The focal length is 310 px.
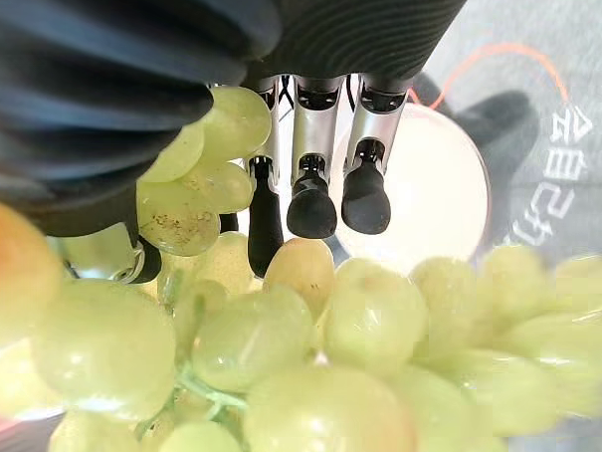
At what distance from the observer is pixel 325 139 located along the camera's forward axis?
137 mm

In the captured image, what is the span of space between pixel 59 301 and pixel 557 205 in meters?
0.35

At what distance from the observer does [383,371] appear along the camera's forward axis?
66 millimetres

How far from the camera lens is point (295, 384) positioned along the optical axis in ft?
0.19

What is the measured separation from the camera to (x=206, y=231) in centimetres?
8.5

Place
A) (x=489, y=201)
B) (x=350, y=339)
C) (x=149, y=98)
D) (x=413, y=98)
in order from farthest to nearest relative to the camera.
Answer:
(x=413, y=98)
(x=489, y=201)
(x=350, y=339)
(x=149, y=98)

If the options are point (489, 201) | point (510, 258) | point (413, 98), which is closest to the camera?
point (510, 258)

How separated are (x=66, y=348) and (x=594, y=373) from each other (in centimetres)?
9.9

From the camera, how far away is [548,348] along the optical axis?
0.07 m

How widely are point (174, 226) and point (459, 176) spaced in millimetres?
317

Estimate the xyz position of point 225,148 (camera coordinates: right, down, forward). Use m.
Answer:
(-0.022, -0.022, 0.091)

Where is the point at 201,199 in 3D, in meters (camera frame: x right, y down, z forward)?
(-0.027, -0.007, 0.085)

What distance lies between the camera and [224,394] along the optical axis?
60 millimetres

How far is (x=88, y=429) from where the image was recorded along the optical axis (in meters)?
0.06

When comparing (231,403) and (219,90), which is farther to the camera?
(219,90)

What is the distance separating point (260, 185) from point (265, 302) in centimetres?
6.8

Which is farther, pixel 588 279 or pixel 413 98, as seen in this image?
pixel 413 98

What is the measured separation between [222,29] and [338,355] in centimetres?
6.3

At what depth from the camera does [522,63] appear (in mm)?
295

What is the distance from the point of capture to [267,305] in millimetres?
68

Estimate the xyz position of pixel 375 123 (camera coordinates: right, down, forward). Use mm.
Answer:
(28, -38, 124)

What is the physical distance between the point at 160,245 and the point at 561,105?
33.5 centimetres

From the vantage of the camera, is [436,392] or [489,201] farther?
[489,201]
